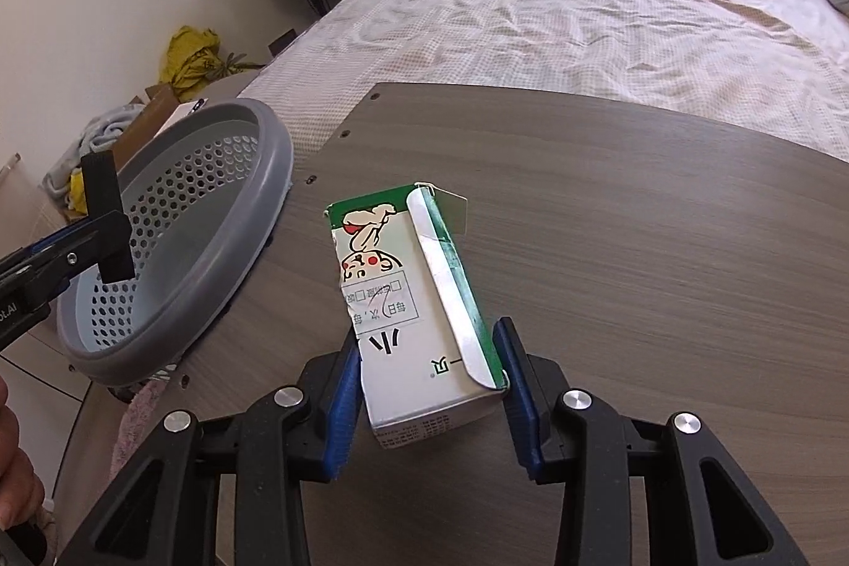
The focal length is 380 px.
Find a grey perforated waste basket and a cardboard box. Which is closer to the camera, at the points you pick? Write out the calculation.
Grey perforated waste basket: pixel (203, 192), depth ~ 36.9 cm
Cardboard box: pixel (430, 365), depth ~ 9.7 cm
Depths: 9.7 < 36.9
Closer to the camera: cardboard box
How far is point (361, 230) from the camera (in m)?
0.125
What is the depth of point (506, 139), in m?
0.205
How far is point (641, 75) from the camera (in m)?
0.355
